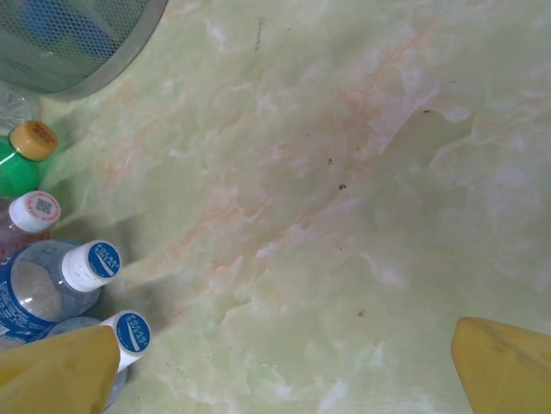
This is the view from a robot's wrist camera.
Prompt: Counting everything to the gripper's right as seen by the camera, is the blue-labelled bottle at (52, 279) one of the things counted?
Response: No

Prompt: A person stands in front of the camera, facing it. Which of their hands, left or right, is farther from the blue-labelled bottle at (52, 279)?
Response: Left

